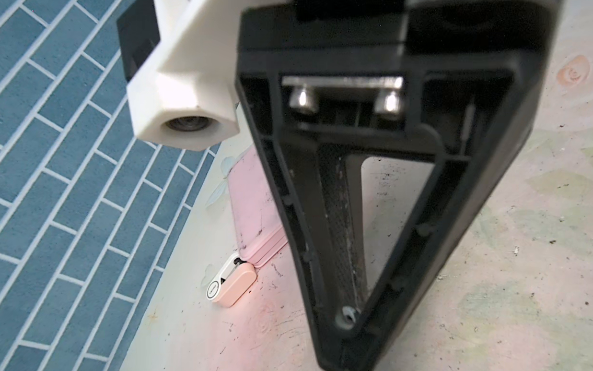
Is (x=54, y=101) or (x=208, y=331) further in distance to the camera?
(x=54, y=101)

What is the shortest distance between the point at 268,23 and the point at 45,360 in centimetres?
61.6

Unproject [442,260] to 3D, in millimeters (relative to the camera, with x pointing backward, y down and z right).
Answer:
(-69, 16, 34)

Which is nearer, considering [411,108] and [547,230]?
[411,108]

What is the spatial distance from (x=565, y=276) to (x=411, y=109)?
21.1 cm

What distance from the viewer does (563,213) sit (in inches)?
8.07

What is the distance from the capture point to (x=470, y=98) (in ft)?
0.19

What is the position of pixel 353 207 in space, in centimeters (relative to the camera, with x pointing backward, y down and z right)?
(-10.4, 0.7, 1.9)

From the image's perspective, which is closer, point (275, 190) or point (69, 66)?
point (275, 190)

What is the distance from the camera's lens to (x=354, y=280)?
0.324 ft

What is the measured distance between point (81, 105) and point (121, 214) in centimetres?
17.2

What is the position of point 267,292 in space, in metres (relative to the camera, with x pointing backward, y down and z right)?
(-0.379, 0.120, -0.032)

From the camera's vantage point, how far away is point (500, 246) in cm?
22.3

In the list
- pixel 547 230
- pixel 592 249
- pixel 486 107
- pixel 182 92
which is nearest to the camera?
pixel 486 107

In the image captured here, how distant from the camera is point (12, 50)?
21.48 inches

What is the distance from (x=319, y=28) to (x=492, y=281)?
22.2 cm

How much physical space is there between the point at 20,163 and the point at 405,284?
615 millimetres

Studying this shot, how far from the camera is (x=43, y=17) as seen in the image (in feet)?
1.90

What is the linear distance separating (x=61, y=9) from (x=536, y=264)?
0.73 m

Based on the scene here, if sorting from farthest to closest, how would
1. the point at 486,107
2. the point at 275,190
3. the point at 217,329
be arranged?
1. the point at 217,329
2. the point at 275,190
3. the point at 486,107

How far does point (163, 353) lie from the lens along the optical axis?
46.6 cm

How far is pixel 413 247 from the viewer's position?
0.223ft

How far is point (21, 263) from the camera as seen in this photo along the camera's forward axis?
0.50 meters
